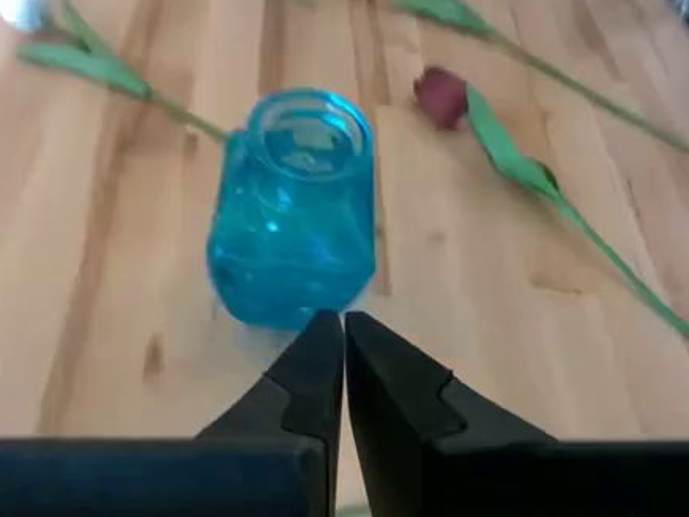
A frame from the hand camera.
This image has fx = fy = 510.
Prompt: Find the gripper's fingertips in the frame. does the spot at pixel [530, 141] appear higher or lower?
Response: higher

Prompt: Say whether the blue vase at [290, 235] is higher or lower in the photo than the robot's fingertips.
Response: higher

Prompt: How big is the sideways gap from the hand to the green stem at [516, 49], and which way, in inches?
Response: right: 6.9 inches

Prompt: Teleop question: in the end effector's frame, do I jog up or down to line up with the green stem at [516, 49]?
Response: up

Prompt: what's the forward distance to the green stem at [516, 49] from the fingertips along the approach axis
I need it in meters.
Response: about 0.369 meters

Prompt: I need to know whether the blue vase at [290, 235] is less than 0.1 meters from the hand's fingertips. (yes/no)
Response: yes

